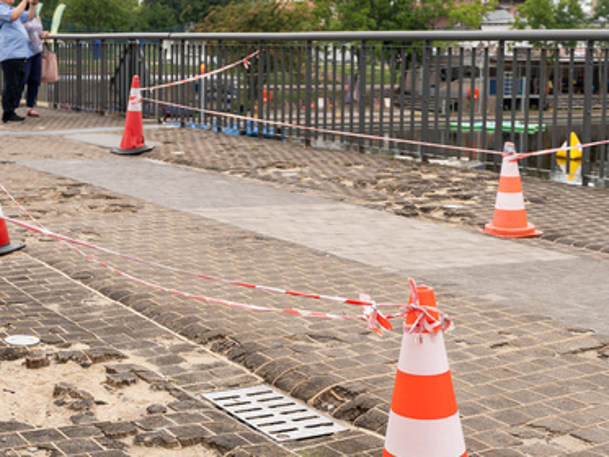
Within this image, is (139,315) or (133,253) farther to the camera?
(133,253)

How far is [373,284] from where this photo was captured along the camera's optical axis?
662 centimetres

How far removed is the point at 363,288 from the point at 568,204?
13.1 feet

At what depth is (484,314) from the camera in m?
6.11

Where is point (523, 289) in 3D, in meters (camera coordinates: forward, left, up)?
(6.75, -1.31, -0.36)

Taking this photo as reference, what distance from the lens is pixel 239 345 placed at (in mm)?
5355

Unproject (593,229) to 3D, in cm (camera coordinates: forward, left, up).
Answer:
(879, -225, 0)

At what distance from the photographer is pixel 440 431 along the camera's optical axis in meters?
3.65

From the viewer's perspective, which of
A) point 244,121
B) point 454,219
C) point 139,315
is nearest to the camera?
point 139,315

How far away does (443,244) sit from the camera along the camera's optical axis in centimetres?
820

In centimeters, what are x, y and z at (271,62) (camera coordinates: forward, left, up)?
(1452, 44, 224)

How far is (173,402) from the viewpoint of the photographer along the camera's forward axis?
4.55 m

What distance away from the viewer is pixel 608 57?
36.2ft

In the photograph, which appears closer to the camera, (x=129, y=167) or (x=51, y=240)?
(x=51, y=240)

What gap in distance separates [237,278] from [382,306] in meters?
1.18

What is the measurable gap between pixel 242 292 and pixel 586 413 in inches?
95.1

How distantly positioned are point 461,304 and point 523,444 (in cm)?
217

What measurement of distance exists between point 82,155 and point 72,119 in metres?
4.89

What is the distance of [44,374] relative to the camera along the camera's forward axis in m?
4.83

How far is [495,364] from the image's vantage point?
517 cm

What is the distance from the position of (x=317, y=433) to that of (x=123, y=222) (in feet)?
15.3

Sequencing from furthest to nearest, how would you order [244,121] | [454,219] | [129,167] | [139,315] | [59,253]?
[244,121] > [129,167] > [454,219] > [59,253] > [139,315]

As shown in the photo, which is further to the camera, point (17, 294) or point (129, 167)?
point (129, 167)
